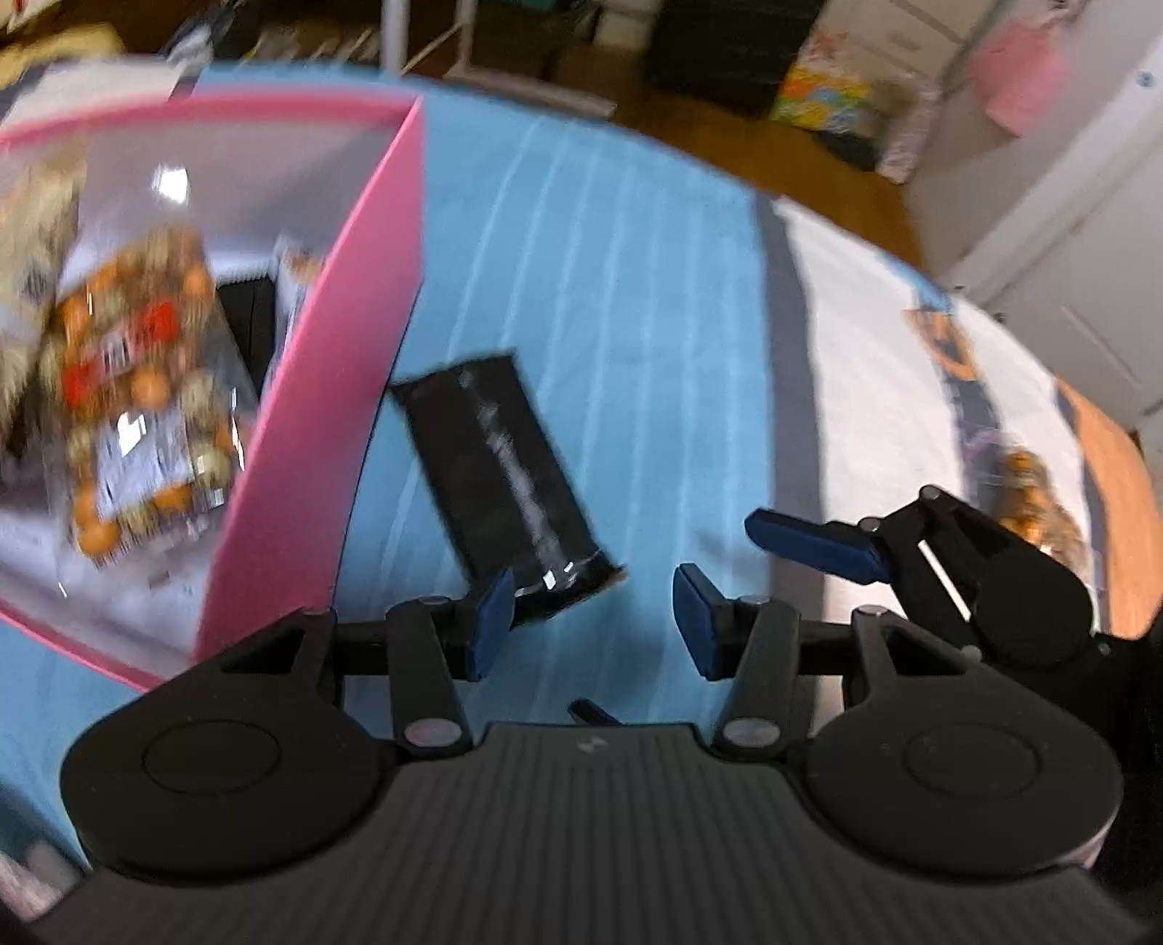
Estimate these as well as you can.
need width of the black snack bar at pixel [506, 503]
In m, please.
0.050
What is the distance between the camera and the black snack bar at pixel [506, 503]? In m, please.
0.201
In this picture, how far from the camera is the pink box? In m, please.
0.187
